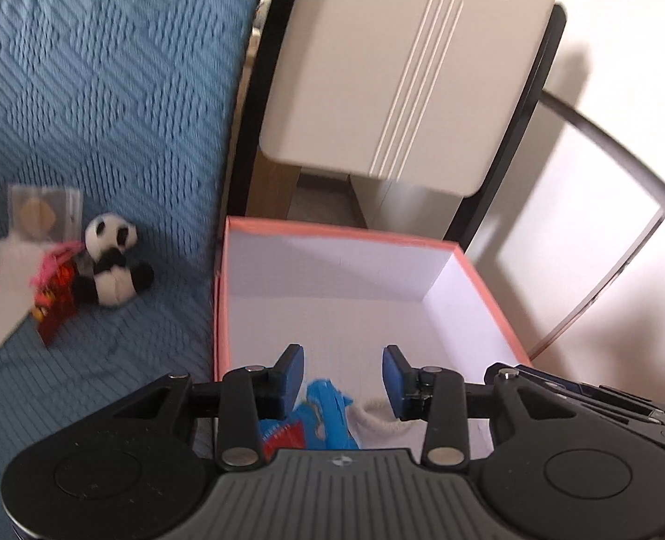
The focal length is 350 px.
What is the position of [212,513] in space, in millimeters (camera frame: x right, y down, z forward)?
(-19, 38, 42)

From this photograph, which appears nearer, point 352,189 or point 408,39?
point 408,39

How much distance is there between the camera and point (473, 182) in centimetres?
42.5

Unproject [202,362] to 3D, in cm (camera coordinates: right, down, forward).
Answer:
(-14.2, 10.0, 35.1)

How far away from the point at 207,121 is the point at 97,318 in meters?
0.255

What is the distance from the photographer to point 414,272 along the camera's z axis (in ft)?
1.549

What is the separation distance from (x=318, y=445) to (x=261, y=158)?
29.0cm

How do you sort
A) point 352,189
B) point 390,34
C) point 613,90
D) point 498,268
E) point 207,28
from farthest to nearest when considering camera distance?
point 352,189 > point 498,268 > point 613,90 > point 390,34 > point 207,28

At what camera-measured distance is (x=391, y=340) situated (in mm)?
452

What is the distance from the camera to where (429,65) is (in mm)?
312

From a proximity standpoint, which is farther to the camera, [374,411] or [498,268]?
[498,268]

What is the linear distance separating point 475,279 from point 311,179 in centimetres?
104.3

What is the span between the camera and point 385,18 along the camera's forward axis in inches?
10.76

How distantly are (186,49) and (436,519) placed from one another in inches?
13.87

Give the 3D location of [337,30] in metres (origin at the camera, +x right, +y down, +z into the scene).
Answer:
(0.002, -0.227, 0.274)

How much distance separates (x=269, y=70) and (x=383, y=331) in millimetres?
347

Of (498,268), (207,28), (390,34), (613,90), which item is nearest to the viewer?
(207,28)

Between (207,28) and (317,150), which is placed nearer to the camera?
(207,28)

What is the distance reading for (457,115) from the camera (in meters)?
0.358

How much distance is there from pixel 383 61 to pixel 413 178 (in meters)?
0.148

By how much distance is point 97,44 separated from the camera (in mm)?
223

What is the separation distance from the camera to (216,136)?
308mm

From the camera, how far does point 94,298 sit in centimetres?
33.0
